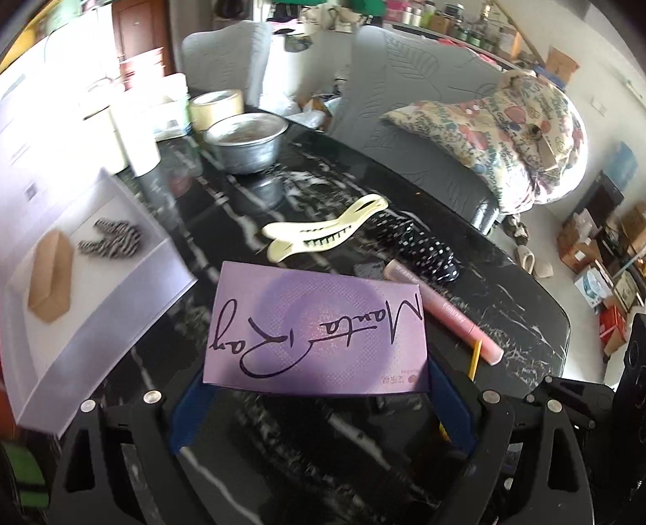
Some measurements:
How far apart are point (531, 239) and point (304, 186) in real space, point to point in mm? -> Approximately 1800 mm.
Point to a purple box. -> (316, 328)
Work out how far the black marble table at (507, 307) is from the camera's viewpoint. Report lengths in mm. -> Approximately 209 mm.
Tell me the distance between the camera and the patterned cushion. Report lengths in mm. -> Approximately 271 mm.
